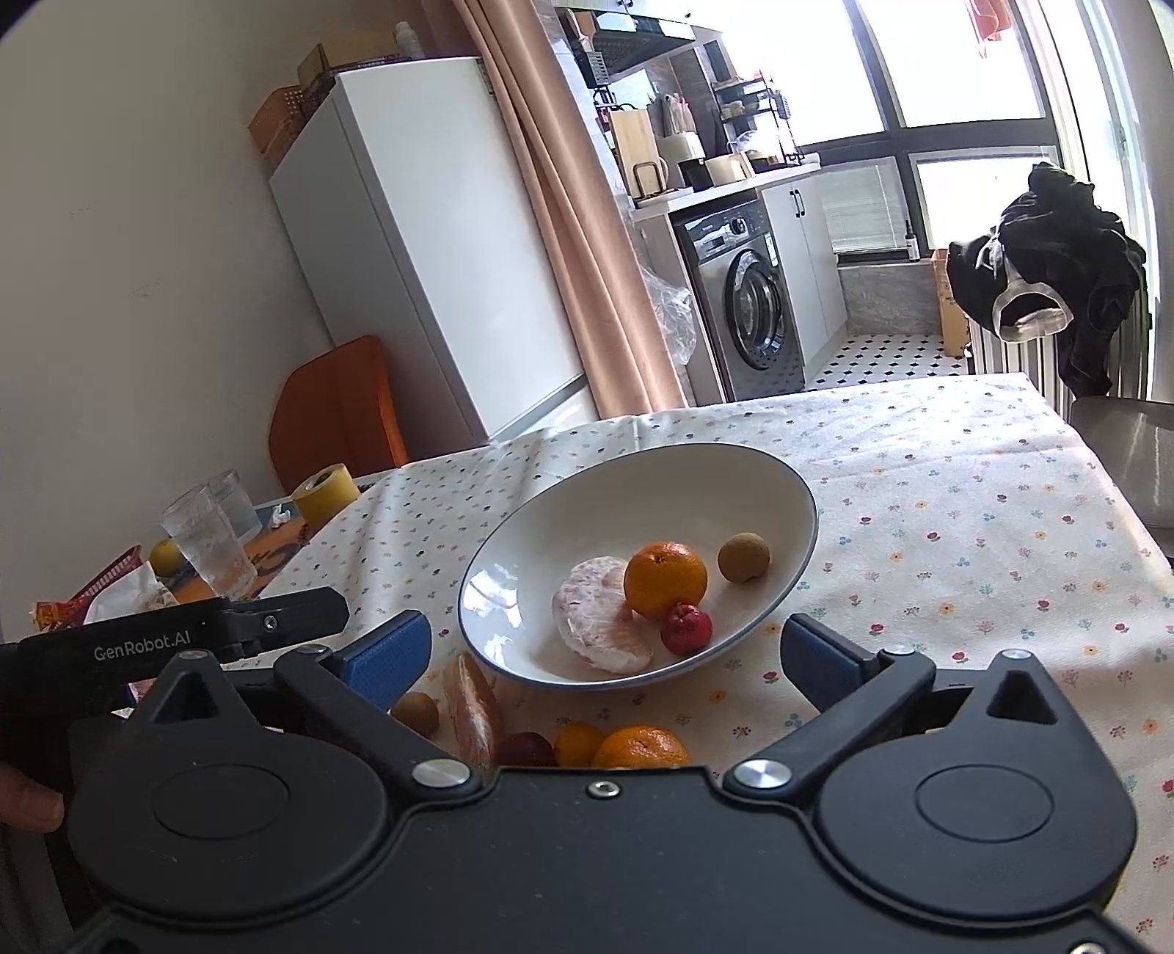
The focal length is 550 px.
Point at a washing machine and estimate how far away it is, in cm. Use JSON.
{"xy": [727, 243], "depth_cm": 169.1}
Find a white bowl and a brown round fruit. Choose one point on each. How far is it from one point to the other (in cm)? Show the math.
White bowl: pixel (695, 494), depth: about 35.5 cm
Brown round fruit: pixel (743, 558), depth: about 27.7 cm
Offset across the image: about 3.4 cm
Depth offset = 35.5 - 27.7 = 7.8 cm
Total distance = sqrt(offset across the image^2 + depth offset^2) = sqrt(3.4^2 + 7.8^2) = 8.5 cm
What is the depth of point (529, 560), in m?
0.353
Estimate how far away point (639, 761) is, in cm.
18.3
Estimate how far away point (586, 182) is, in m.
1.172
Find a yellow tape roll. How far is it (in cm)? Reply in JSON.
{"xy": [328, 492], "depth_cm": 58.6}
